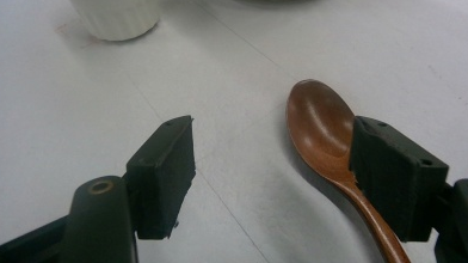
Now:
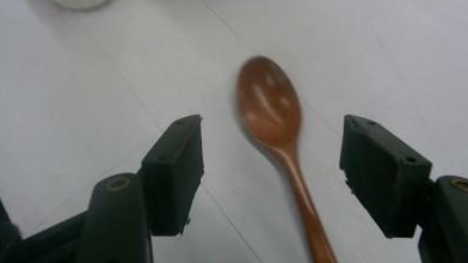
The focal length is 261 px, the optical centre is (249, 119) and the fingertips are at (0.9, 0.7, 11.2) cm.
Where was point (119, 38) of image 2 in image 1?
[151, 67]
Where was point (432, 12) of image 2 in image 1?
out of view
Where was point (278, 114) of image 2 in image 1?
[342, 140]
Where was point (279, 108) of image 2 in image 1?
[344, 133]
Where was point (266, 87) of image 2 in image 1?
[323, 111]
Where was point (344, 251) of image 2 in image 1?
out of view
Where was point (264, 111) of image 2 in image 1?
[322, 137]
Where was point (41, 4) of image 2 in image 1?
[74, 37]
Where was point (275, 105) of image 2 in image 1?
[335, 131]
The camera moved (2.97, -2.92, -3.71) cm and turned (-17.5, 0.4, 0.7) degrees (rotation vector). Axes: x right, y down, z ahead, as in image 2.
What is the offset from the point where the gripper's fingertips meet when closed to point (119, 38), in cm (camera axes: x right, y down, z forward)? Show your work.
Same point in image 1: (151, 67)
Lens distortion: small
Corrected for the turn = (151, 67) rotated by (17.5, -0.4, -0.7) degrees = (136, -23)
Disparity in y = -23 - 38 = -61 px
Pixels from centre = -23 - 119 = -142 px
Depth = (focal length · move down - pixels from centre · move ahead) / disparity = (261 · (-2.92) - (-142) · (-3.71)) / (-61) = (-762.12 - 526.82) / (-61) = -1288.94 / (-61) = 21.1 cm
Right of the camera = (x - centre x) · depth / focal length = (119 - 249) · 21.1 / 261 = -10.5 cm
Down from the camera = (y - centre y) · depth / focal length = (38 - 119) · 21.1 / 261 = -6.5 cm
Offset = (right, down, depth) - fingertips = (-10.5, -6.5, 21.1) - (0.9, 0.7, 11.2) = (-11.4, -7.2, 9.9) cm
Between the fingers? no
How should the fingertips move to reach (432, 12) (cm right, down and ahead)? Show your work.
Same point in image 1: out of view, so can't triangulate
Estimated depth ≈ 21.7 cm
Right of the camera ≈ 15.5 cm
Down from the camera ≈ -9.0 cm
Offset = (right, down, depth) - fingertips = (15.5, -9.0, 21.7) - (0.9, 0.7, 11.2) = (14.6, -9.7, 10.5) cm
Between the fingers? no
